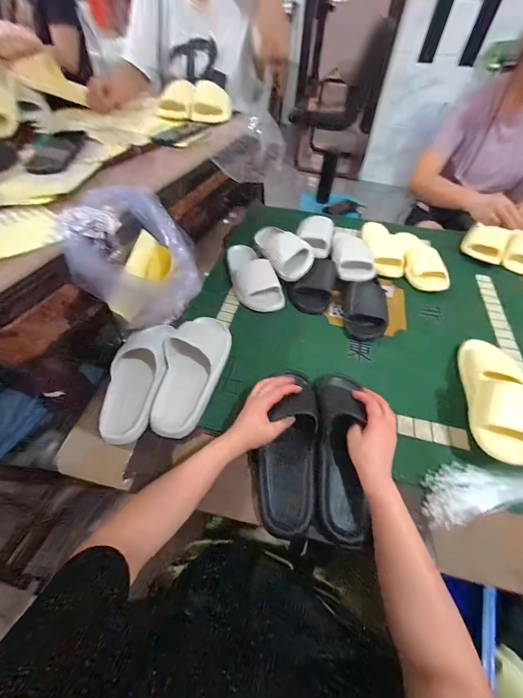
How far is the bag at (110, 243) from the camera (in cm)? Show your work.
Edge pixels: (82, 197), (177, 319)
Physical size parallel to the image plane: about 31.1 cm
Size in pixels = sqrt((177 - 82)^2 + (319 - 197)^2) = 155 px
Focal length: about 270 px
Depth = focal length * physical size / size in pixels = 270 * 31.1 / 155 = 54.2 cm
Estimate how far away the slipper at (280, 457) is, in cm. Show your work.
Edge pixels: (287, 374), (280, 538)
Physical size parallel to the image plane: about 28.4 cm
Size in pixels = sqrt((287 - 280)^2 + (538 - 374)^2) = 164 px
Depth = focal length * physical size / size in pixels = 270 * 28.4 / 164 = 46.8 cm
